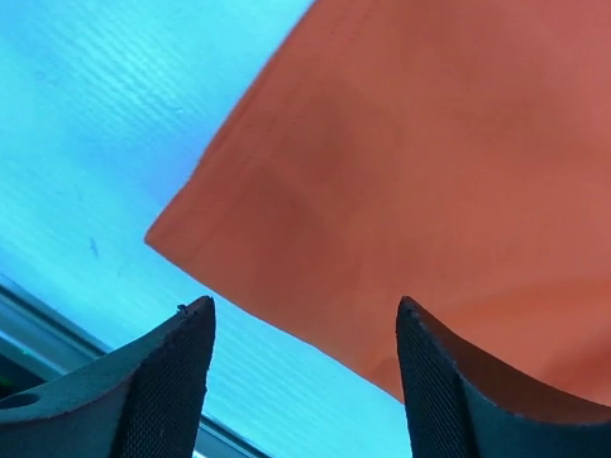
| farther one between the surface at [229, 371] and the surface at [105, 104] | the surface at [229, 371] |
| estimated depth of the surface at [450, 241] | 21cm |
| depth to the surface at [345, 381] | 23cm |
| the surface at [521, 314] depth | 22cm |
